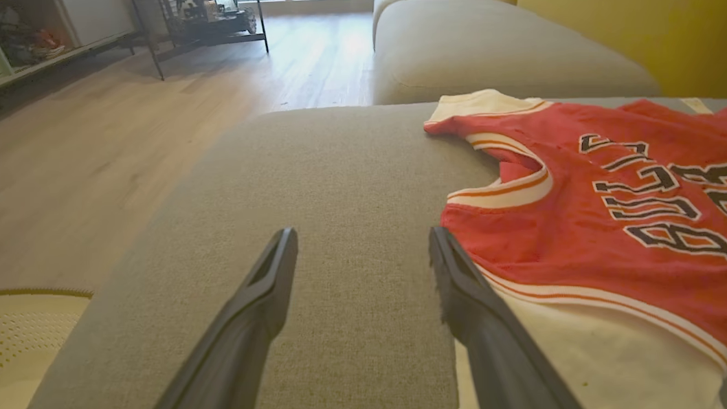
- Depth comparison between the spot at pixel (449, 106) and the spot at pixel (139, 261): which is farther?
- the spot at pixel (449, 106)
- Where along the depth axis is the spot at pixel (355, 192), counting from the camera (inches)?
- 11.9 in
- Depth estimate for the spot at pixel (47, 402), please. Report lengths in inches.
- 7.6 in
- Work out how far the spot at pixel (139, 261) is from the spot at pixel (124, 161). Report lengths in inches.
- 43.3 in
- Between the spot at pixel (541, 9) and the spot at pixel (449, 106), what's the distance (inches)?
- 41.5 in
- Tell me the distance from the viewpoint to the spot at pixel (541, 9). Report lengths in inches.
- 45.3 in
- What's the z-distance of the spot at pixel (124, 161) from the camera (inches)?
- 44.6 in
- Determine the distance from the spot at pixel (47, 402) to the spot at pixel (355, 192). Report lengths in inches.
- 9.8 in
